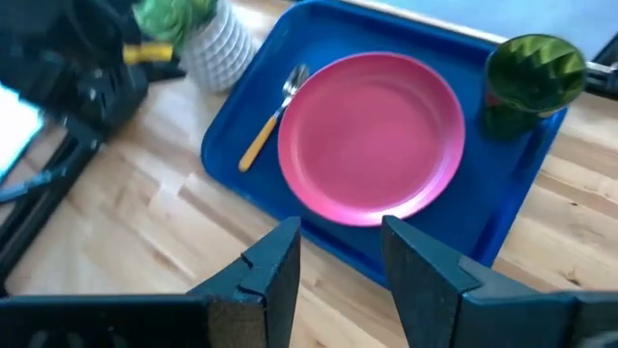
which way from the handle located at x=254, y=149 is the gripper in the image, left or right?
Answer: right
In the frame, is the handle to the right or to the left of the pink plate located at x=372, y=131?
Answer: left
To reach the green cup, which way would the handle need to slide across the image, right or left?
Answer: right
